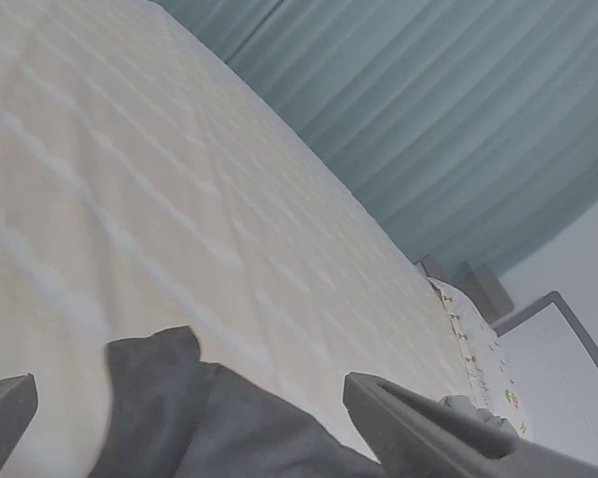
**Determine whether the point at <403, 245> or the point at <241, 165> is closer to the camera.**
the point at <241, 165>

**Is the point at <214, 321> more remote from the camera than the point at <284, 343>? Return a boolean.**
false

**Taking 9 centimetres as the threshold, is the point at <203, 371> beyond it from the camera? Return a boolean.**
true

**need distance the point at <284, 343> to the point at <214, 321>**
about 8.9 centimetres

**Checking: how far is the point at <132, 146> from my camera right now?**
about 29.7 centimetres

**The point at <107, 404> — depth?**
about 14.5 centimetres

**I want to know how far the point at <403, 245> is from the point at <203, 371>.**
about 159.8 centimetres

